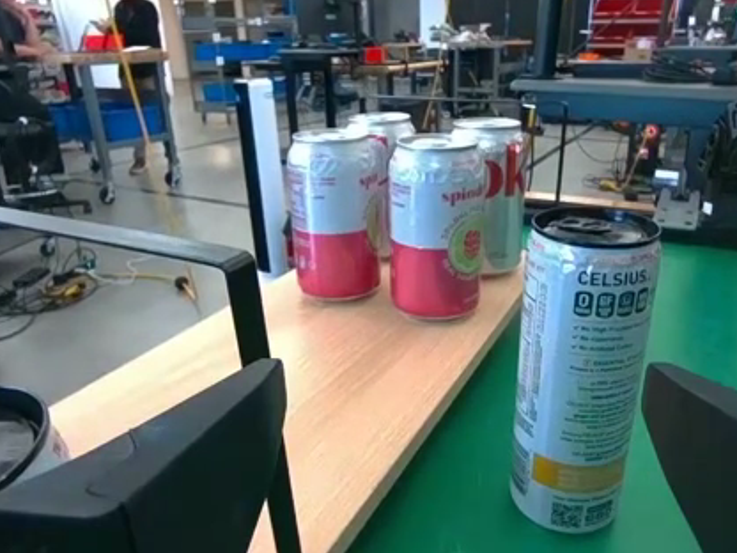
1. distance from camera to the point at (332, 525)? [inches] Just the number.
9.6
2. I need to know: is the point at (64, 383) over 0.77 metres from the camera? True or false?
True
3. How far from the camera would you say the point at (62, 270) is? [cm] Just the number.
270.1
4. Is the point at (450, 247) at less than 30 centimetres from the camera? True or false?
False
